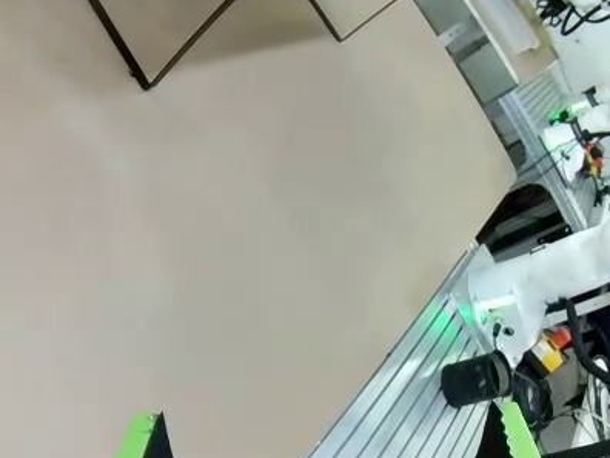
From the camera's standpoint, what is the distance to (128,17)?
544 mm

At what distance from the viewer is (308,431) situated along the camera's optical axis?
497 mm

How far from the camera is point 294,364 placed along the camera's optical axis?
0.518 m

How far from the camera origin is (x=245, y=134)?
0.596 metres

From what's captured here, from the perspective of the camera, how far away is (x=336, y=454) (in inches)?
27.25

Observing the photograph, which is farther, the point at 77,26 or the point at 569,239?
the point at 569,239

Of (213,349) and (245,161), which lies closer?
(213,349)

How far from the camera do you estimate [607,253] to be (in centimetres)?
86.7

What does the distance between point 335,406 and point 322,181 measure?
0.860 feet

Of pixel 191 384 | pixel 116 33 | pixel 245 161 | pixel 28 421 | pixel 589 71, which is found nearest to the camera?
pixel 28 421

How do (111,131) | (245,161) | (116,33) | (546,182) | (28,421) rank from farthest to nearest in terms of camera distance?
(546,182) → (245,161) → (116,33) → (111,131) → (28,421)

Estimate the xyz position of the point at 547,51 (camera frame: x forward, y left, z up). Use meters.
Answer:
(2.345, -1.129, 0.831)

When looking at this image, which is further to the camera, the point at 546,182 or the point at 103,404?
the point at 546,182

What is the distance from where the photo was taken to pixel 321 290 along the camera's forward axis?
58.4 centimetres

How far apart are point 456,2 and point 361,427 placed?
1.651 meters

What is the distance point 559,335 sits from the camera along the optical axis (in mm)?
1118

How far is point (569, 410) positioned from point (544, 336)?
195 millimetres

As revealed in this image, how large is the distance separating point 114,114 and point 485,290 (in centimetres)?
80.3

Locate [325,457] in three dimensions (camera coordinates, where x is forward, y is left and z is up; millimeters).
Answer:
(680, -29, -294)

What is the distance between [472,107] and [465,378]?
1.803 ft

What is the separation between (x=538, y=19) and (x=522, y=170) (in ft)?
3.105

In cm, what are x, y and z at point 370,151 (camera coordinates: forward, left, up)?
(75.5, -9.0, 10.5)

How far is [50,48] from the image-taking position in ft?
1.503
